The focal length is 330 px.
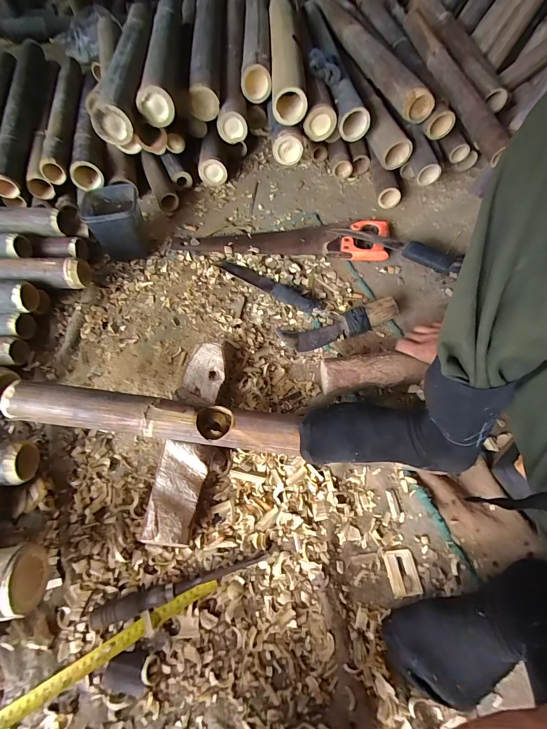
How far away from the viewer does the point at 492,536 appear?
19.33 inches

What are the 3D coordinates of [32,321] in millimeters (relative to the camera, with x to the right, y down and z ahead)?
(-478, -88, 651)

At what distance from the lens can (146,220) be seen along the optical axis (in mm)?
831

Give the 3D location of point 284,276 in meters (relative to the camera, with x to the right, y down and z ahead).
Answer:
(0.024, -0.195, 0.722)

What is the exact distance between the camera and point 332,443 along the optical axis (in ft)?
1.52

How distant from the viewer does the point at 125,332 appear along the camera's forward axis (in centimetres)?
66.6

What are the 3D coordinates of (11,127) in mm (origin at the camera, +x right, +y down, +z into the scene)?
(-627, -568, 765)

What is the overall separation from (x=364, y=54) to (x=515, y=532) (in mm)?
1081

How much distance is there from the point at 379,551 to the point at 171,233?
78.1cm

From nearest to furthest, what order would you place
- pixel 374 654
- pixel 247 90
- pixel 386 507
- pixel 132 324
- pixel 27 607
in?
pixel 27 607 → pixel 374 654 → pixel 386 507 → pixel 132 324 → pixel 247 90

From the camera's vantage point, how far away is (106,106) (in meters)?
0.61

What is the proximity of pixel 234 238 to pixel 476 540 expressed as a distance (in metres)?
0.74

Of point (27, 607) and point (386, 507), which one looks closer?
point (27, 607)

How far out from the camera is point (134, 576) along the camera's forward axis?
480 millimetres

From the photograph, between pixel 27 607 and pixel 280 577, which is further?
pixel 280 577

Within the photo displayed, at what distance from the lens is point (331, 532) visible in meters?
0.51

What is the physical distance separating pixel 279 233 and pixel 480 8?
112.1 centimetres

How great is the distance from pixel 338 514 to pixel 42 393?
1.551 ft

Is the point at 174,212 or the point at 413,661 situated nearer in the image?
the point at 413,661

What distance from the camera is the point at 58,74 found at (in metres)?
0.91

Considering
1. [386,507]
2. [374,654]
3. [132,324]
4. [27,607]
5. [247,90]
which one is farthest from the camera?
[247,90]

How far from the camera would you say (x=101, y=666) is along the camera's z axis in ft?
1.43

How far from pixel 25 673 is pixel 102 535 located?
16.4cm
